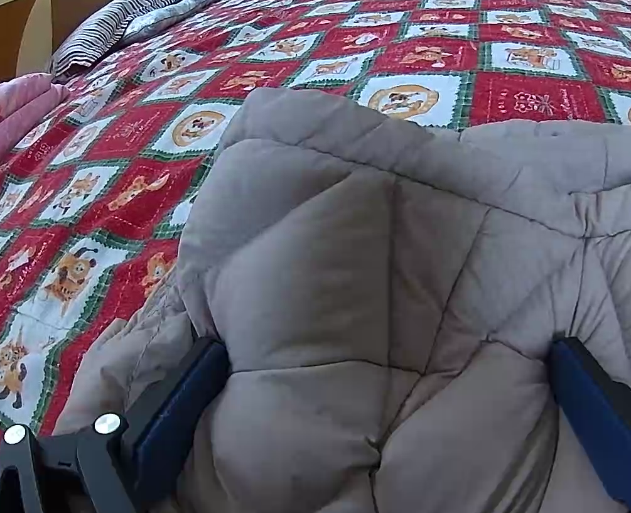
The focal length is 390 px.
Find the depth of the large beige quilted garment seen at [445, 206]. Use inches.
About 4.0in
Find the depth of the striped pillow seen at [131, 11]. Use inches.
About 35.3in
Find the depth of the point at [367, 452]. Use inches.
About 3.2in
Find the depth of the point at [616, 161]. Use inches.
About 3.9in
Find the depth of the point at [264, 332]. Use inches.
About 3.8in
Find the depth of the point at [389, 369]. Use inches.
About 3.7in
